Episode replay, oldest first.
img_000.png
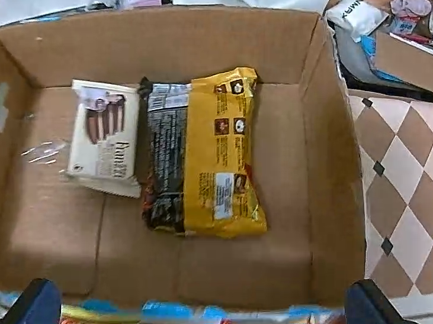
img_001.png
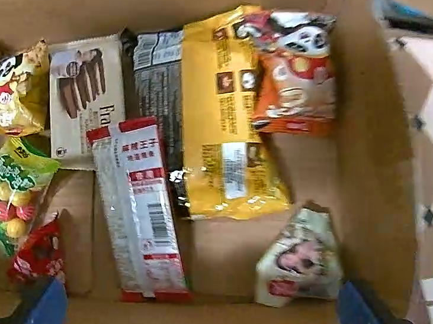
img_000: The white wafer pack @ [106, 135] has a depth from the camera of 330mm.
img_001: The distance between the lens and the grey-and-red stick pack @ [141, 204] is 245mm.
